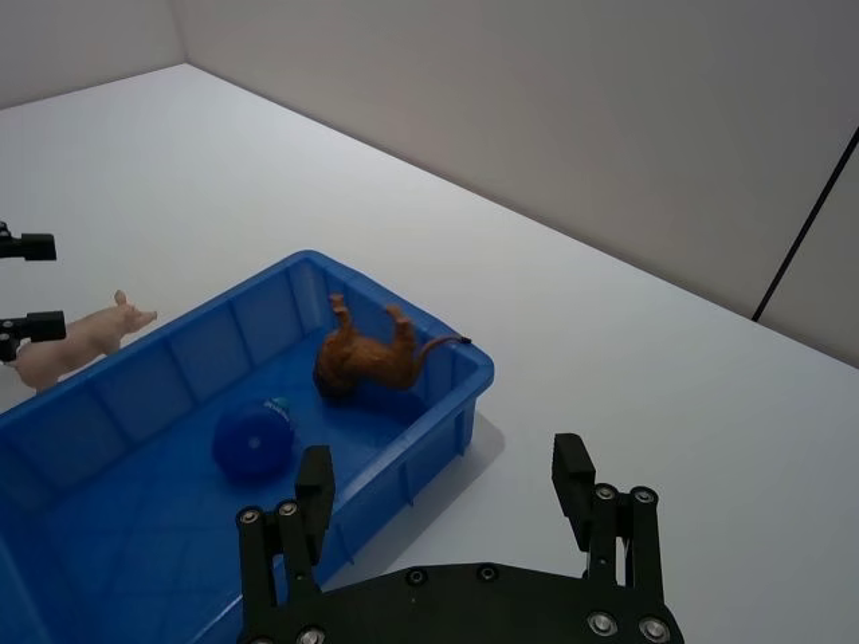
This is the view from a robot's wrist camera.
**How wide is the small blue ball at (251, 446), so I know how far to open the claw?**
0.047 metres.

